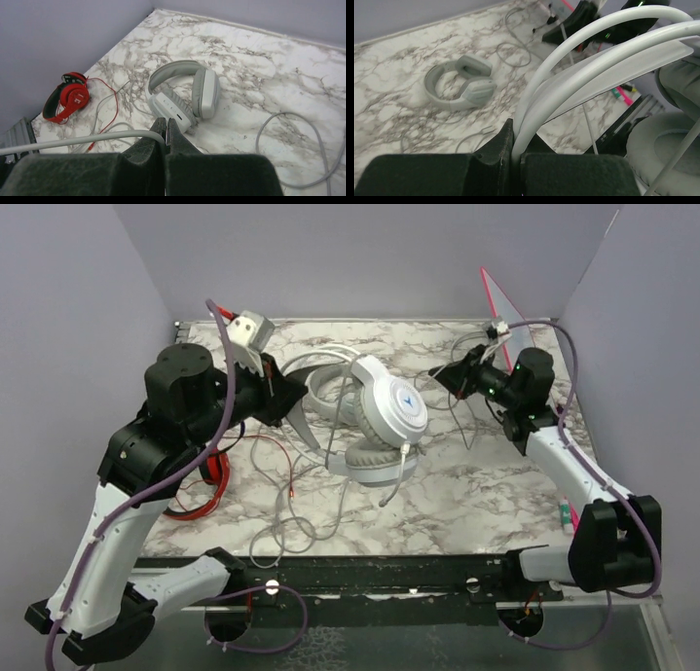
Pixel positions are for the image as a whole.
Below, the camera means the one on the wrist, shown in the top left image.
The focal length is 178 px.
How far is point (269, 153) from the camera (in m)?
0.333
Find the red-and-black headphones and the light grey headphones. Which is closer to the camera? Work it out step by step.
Red-and-black headphones: at (67, 98), depth ~ 55.5 cm
Light grey headphones: at (209, 94), depth ~ 35.0 cm
Depths: 35.0 < 55.5
Closer to the camera: light grey headphones
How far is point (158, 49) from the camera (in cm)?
63.7
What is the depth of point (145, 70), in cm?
59.9
